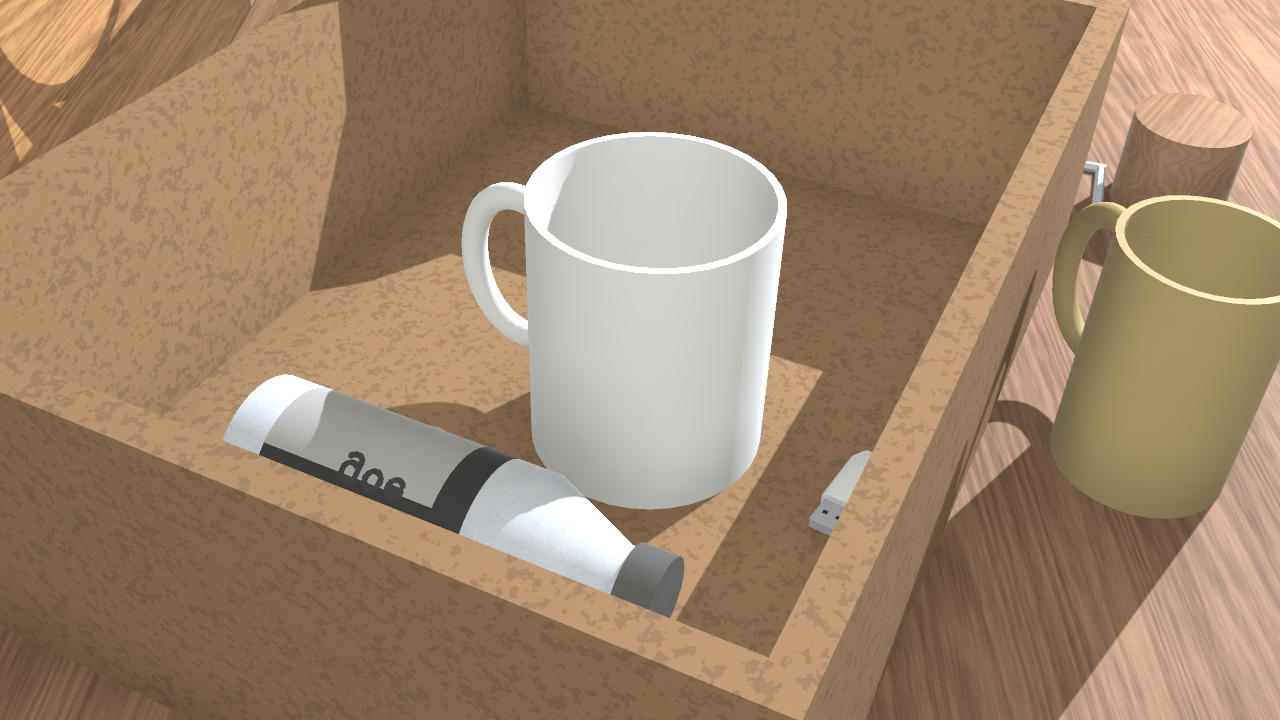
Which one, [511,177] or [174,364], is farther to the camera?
[511,177]

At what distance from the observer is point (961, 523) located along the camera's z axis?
0.472m

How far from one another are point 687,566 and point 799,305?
6.38 inches

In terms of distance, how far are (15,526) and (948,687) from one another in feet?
0.951

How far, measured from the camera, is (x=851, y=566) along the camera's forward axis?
295mm

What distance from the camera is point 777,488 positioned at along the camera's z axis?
0.479 m

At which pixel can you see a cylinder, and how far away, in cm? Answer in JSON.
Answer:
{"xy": [1180, 149], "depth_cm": 60.4}

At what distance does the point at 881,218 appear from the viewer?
624mm

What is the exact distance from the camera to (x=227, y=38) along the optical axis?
4.837ft

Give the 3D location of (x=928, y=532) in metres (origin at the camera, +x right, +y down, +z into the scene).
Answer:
(0.092, 0.055, 0.409)

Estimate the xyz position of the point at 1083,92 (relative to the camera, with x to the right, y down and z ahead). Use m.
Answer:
(0.165, -0.099, 0.479)

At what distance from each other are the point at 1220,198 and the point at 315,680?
488 mm

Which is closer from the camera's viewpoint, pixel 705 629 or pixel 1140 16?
pixel 705 629

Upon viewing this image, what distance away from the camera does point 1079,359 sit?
47.4 centimetres

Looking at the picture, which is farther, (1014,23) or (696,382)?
(1014,23)

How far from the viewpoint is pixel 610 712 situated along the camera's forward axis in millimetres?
291

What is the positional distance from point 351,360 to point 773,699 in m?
0.309

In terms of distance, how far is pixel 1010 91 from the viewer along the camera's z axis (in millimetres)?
576
